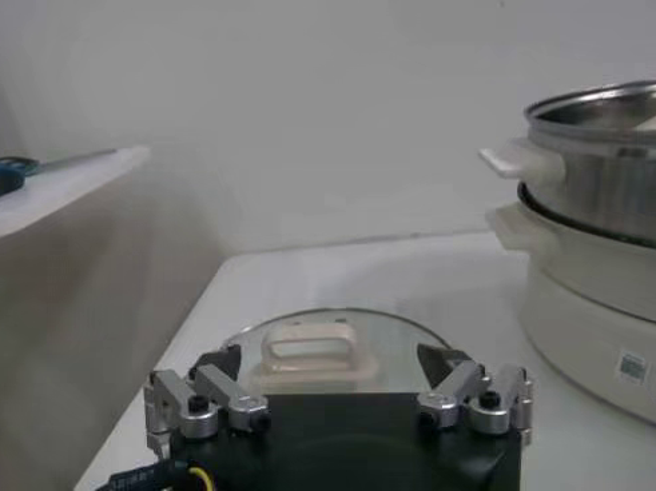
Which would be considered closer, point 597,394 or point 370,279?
point 597,394

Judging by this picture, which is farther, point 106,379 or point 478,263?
point 106,379

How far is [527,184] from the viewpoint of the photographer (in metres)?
0.378

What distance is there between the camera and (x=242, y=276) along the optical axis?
66.0 centimetres

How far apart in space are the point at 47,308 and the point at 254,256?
16.92 inches

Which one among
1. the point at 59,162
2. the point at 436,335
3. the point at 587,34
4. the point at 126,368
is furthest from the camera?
the point at 126,368

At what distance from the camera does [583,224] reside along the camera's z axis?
12.33 inches

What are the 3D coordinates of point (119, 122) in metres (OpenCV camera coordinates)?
(-0.331, -0.195, 0.678)

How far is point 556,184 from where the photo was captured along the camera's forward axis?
325mm

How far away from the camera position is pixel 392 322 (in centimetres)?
49.5

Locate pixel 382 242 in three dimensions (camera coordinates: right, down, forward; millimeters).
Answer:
(87, -5, 715)

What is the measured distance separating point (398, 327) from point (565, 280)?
186mm

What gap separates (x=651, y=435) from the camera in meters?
0.319

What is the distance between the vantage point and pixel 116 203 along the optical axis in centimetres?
72.6

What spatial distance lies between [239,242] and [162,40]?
1.077ft

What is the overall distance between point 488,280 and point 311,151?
319 millimetres

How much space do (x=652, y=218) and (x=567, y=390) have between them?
0.167m

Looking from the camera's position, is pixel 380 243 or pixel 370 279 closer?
pixel 370 279

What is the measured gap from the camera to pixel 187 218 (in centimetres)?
73.0

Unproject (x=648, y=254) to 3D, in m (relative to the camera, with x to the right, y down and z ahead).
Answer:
(0.196, 0.005, 0.276)

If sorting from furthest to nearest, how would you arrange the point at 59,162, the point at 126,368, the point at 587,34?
the point at 126,368 → the point at 587,34 → the point at 59,162

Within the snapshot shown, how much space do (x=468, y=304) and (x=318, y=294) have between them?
0.187 m

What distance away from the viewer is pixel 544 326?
383 millimetres
